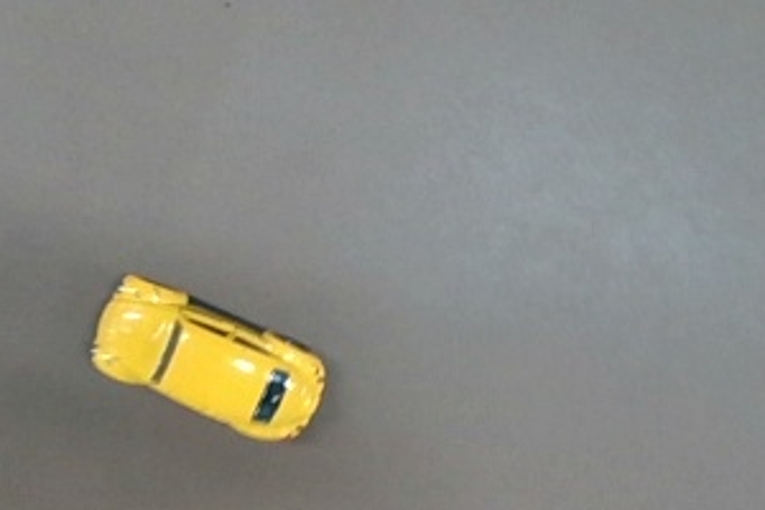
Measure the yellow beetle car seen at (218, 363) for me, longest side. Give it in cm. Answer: 10.5 cm.
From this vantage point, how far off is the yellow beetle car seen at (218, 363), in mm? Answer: That's 440 mm.
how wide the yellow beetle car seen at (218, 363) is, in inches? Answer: The yellow beetle car seen at (218, 363): about 1.8 in.
